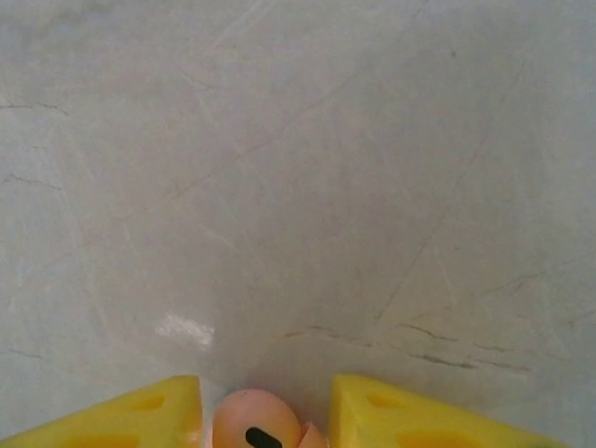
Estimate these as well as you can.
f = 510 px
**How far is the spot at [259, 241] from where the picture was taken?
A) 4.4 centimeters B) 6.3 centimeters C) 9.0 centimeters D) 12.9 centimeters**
C

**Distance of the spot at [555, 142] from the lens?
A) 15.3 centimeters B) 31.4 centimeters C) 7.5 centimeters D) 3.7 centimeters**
C

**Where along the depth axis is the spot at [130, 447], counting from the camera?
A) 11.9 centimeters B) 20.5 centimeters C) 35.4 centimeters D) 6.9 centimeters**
D

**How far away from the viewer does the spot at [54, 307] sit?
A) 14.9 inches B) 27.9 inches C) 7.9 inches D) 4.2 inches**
D

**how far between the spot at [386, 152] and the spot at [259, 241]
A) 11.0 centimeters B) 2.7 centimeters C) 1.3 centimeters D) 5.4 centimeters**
B

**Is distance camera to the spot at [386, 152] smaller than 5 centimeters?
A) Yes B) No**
B

